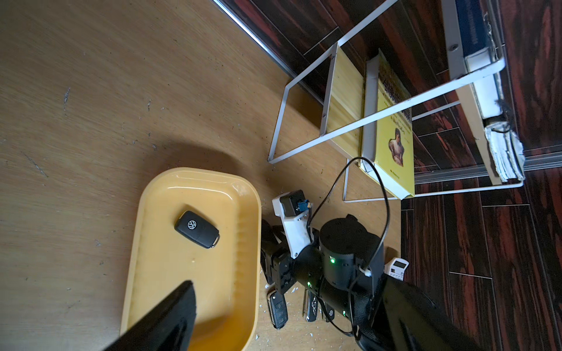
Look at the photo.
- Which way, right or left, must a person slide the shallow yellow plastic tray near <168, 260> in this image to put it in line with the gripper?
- right
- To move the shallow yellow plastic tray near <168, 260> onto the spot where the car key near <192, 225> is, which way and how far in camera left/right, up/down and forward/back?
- right by 0.031 m, then up by 0.046 m, then forward by 0.010 m
